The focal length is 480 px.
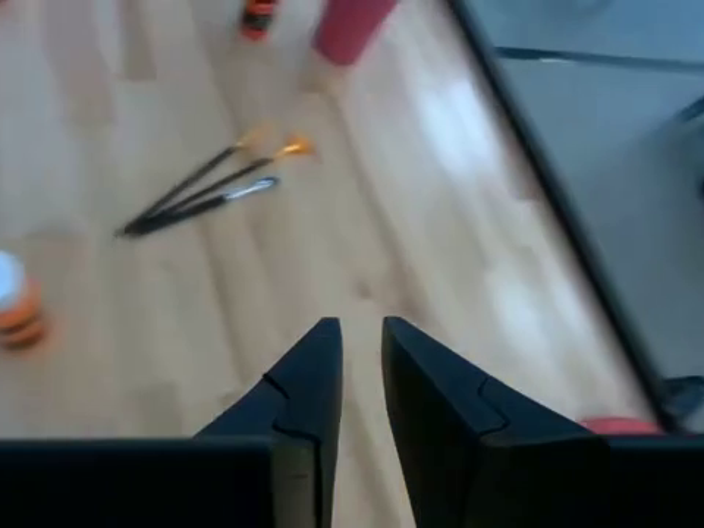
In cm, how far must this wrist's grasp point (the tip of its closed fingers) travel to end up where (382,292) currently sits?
32.1

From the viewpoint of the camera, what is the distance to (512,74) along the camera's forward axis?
7.383 feet

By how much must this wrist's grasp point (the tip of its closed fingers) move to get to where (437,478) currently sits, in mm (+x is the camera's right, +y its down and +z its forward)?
(9, 16, -34)

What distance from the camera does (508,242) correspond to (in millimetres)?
521

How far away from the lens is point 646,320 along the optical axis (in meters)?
1.91

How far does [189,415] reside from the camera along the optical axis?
12.79 inches

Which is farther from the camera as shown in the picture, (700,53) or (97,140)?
(700,53)

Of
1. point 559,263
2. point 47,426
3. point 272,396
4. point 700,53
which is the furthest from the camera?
point 700,53

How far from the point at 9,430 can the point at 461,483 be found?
1.036 feet

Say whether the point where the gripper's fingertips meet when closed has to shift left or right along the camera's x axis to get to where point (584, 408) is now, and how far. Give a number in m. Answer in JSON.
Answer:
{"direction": "right", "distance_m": 0.220}

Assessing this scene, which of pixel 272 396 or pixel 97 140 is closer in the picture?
pixel 272 396

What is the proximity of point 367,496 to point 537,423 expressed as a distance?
328 millimetres

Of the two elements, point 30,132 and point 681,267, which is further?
point 681,267

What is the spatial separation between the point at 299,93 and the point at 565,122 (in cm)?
211.1

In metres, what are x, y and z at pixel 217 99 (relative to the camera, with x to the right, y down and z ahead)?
(-0.126, -0.154, 0.439)

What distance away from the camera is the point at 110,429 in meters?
0.30

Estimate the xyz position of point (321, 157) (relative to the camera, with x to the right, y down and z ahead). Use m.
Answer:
(-0.030, -0.103, 0.462)

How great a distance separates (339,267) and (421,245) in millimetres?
95

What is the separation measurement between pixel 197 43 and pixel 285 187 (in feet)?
0.56

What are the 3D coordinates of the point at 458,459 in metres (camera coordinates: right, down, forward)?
(0.015, 0.027, 0.067)

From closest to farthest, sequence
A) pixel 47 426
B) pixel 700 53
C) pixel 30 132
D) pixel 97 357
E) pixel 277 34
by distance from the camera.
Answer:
pixel 47 426 → pixel 97 357 → pixel 30 132 → pixel 277 34 → pixel 700 53

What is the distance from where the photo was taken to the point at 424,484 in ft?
0.27

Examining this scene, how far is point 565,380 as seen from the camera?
47.7 cm

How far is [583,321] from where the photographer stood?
0.52 m

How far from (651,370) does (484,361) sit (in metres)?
0.20

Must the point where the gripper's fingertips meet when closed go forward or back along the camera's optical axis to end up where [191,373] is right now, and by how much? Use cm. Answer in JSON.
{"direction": "forward", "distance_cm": 22.6}

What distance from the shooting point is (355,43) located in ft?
1.62
